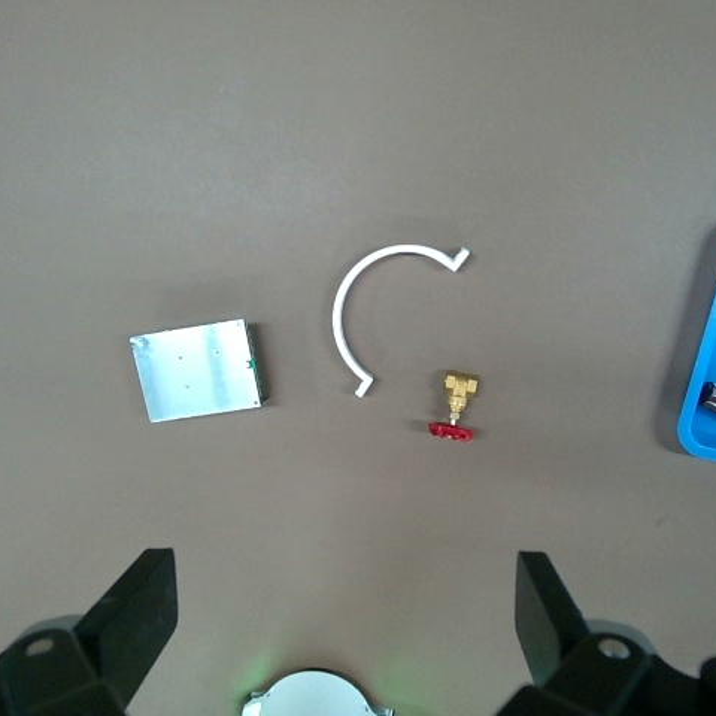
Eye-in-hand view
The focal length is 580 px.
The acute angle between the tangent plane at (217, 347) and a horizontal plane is 1 deg.
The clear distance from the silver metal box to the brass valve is 8 inches.
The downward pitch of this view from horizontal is 79 deg.
